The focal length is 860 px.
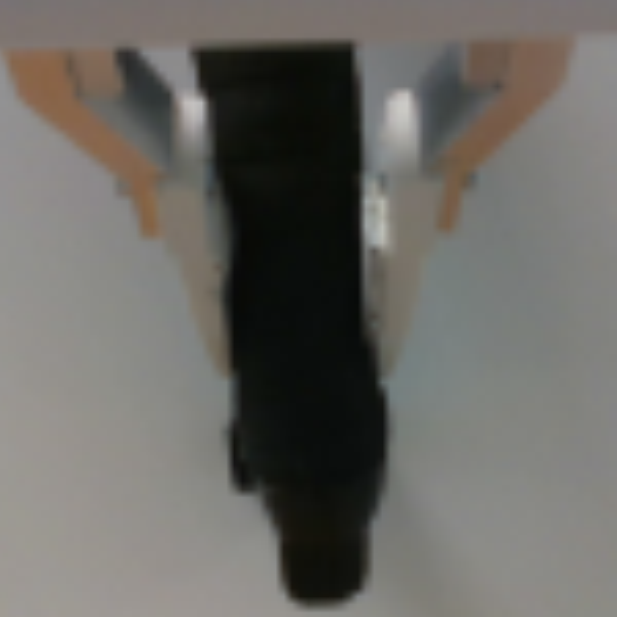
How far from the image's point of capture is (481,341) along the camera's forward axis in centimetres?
24.1

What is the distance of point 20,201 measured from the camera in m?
0.245

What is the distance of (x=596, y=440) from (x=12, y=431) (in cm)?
16.6

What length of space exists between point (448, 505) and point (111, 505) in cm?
9.8

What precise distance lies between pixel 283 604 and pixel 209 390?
0.224 ft

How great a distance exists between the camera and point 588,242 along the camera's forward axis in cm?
23.4

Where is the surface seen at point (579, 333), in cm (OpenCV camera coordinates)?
(7.5, 0.7, 23.8)

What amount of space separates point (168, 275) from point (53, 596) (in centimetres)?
10.1

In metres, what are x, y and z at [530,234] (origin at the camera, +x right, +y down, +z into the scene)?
(0.060, -0.020, 0.234)

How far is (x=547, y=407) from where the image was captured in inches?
9.56

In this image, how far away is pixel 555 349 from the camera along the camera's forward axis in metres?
0.240

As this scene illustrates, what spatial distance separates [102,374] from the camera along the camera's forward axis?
0.818ft

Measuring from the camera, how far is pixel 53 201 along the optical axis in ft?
0.807

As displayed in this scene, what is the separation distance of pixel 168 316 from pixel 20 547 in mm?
81

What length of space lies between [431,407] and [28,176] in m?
0.129

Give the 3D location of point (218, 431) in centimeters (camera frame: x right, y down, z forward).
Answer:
(-2.6, 3.5, 24.7)

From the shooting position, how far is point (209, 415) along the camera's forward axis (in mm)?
246

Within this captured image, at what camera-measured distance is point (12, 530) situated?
0.254m
